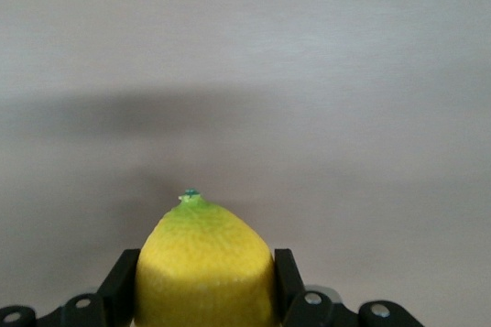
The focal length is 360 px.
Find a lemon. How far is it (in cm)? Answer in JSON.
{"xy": [205, 292], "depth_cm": 12.6}
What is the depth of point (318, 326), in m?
0.097
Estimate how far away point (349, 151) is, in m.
0.240
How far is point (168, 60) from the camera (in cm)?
23.4
